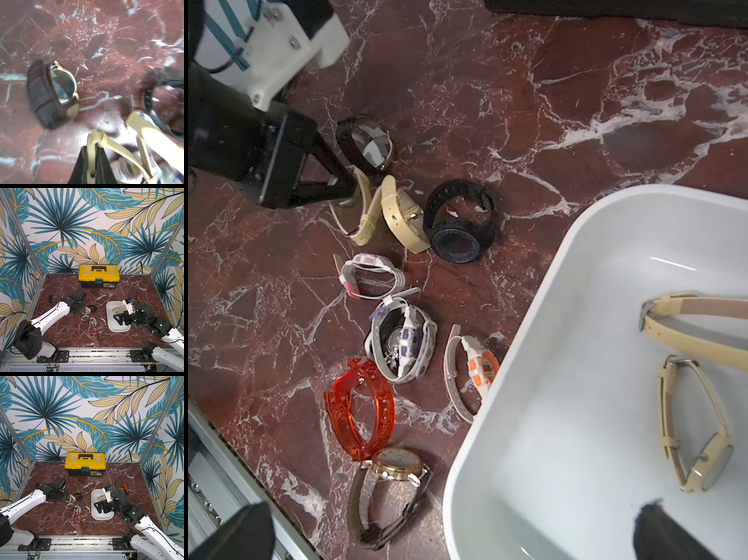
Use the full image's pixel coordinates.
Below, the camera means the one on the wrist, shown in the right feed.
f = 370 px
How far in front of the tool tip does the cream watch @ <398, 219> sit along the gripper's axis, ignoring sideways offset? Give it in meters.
I'd say 0.239 m.

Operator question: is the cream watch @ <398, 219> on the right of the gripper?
No

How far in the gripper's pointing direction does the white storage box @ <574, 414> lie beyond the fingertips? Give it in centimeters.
The white storage box @ <574, 414>: 14.3 cm.

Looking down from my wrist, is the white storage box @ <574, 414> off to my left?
No

